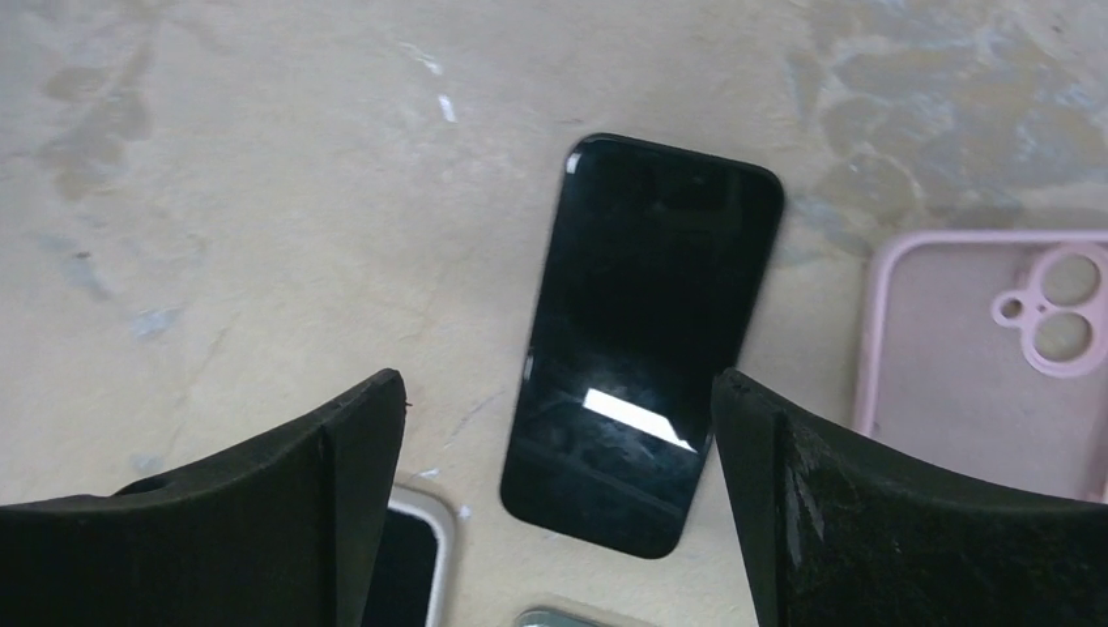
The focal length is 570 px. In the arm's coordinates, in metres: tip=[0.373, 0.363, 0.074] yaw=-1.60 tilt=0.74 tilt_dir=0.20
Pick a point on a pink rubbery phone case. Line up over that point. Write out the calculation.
Pink rubbery phone case: at (983, 371)
Where the gripper would land: (591, 338)
Offset right in the picture ≈ 0.129 m
Offset up in the picture ≈ -0.007 m
Picture right, in the arm's axes = (cos(yaw), sin(yaw)) = (cos(-1.60), sin(-1.60)) = (-0.029, -1.000)
Picture up, in the arm's axes = (-sin(yaw), cos(yaw)) = (1.000, -0.029)
Move = offset right × picture right + offset up × picture up = 0.129 × (-0.029, -1.000) + (-0.007) × (1.000, -0.029) = (-0.011, -0.129) m
Goal = tip + move = (0.373, 0.363) + (-0.011, -0.129) = (0.362, 0.234) m
Distance to move = √((-0.011)² + (-0.129)²) = 0.129 m
Lined up already (within 0.02 m)? 0.129 ≥ 0.02, so no
